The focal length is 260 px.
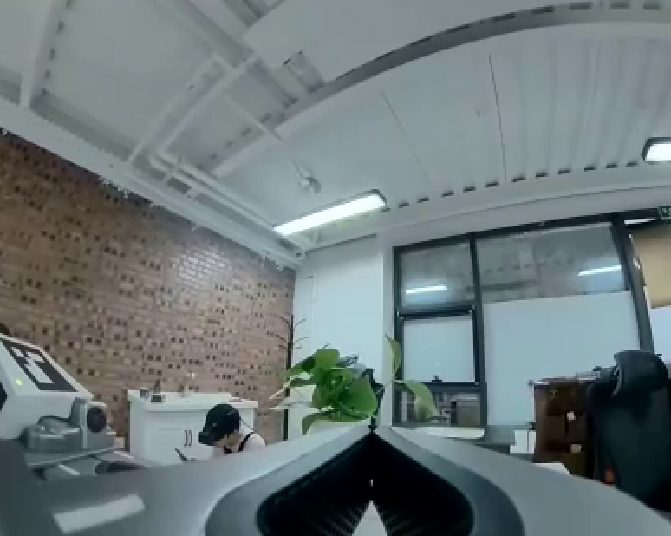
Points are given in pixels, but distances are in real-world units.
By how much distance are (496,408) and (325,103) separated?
2.920 meters

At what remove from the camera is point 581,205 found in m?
1.935

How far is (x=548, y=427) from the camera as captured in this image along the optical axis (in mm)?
878

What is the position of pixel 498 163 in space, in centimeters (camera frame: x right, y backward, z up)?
(144.9, -208.1, 100.5)

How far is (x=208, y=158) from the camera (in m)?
2.406

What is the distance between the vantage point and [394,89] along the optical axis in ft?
5.392

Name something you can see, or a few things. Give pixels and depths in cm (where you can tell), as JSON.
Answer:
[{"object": "leafy plant", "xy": [335, 382], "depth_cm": 34.3}, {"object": "brick wall", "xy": [84, 287]}, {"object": "black office chair", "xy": [638, 427]}, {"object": "dark cap", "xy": [224, 427], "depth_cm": 112.9}]

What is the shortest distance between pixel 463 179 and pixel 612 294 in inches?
74.08

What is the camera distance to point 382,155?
2.240m

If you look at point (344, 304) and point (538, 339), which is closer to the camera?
point (538, 339)

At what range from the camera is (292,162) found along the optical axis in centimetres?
240.2

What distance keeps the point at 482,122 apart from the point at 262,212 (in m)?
2.217

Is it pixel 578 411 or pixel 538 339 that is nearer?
pixel 578 411

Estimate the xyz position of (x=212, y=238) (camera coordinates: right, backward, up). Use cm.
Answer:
(-133.3, -280.0, 33.6)

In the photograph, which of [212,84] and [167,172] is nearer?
[212,84]

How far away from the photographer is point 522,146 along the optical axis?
1.830 metres

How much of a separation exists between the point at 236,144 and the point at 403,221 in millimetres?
1828

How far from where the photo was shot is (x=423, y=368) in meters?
2.532
